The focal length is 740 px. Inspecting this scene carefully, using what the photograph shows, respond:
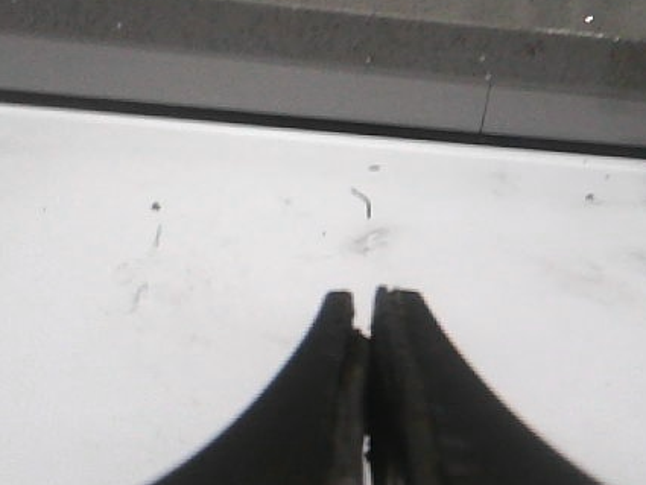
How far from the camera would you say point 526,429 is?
0.262 feet

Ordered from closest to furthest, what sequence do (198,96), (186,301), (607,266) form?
(186,301)
(607,266)
(198,96)

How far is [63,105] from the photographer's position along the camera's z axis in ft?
1.781

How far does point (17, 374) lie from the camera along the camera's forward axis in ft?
1.113

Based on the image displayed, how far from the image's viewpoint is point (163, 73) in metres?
0.521

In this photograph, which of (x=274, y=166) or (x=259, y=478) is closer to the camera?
(x=259, y=478)

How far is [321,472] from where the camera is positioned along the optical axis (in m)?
0.071

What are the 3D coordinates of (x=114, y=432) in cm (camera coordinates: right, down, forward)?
(-8.3, 7.6, 31.8)

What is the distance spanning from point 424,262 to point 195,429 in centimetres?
16.3

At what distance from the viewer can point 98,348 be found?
354 mm

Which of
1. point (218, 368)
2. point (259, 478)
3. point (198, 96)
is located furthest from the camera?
point (198, 96)

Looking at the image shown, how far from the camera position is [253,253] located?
16.49 inches

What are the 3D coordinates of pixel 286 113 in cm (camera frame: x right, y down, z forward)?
(-2.7, -9.4, 53.7)

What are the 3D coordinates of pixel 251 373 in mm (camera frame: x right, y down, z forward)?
(-32, 59, 348)

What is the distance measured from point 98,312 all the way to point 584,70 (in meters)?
0.345

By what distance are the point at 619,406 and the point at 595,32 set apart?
0.849ft

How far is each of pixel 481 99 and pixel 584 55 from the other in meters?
0.076

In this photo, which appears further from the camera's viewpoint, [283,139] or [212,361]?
[283,139]

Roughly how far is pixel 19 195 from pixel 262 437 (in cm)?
40.8

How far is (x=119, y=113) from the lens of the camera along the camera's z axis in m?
0.541

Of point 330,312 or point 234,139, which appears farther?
point 234,139

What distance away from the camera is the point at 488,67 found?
49.9 cm

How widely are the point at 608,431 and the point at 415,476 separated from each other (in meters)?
0.286
